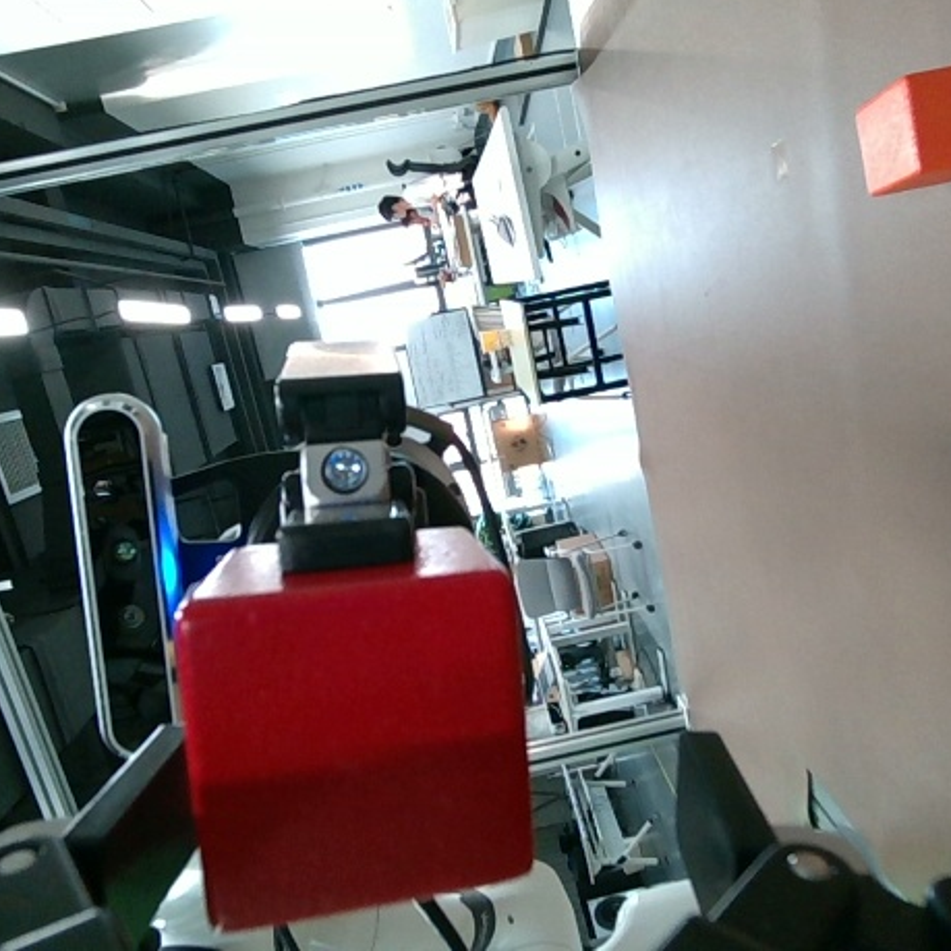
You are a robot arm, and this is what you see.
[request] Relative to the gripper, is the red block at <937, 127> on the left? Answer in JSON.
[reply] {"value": false}
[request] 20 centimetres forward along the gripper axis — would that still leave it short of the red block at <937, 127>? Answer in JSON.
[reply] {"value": true}
